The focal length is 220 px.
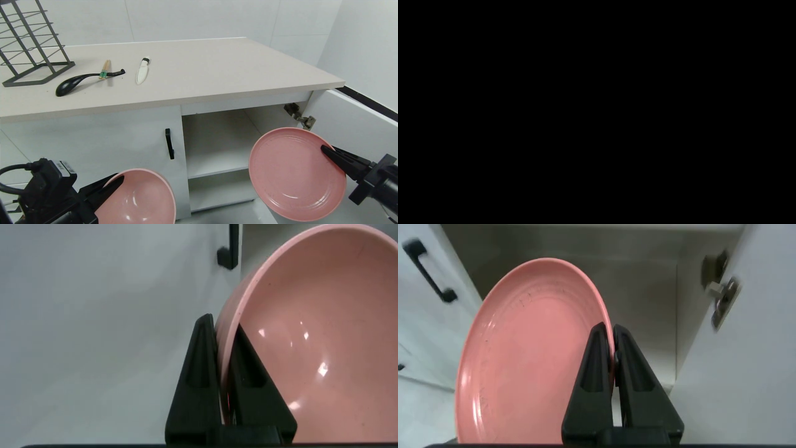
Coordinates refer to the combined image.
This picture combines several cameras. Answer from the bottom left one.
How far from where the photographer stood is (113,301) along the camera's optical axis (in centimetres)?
15.4

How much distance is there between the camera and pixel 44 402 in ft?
0.522

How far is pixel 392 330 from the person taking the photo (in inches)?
5.14

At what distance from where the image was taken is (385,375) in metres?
0.138

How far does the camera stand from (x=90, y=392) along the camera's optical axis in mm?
190

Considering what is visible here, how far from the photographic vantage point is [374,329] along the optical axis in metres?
0.137

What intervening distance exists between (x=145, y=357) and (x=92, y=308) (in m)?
0.088

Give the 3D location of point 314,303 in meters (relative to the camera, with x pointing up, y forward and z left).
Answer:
(0.022, 0.143, -0.077)

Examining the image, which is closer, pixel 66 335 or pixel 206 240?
pixel 66 335

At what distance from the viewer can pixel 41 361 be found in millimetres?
139

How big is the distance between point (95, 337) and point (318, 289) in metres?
0.157

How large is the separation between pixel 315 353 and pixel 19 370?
195 mm

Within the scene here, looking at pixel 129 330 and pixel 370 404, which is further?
pixel 129 330

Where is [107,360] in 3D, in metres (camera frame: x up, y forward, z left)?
(-0.021, 0.183, 0.077)

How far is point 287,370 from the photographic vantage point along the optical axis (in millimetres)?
155
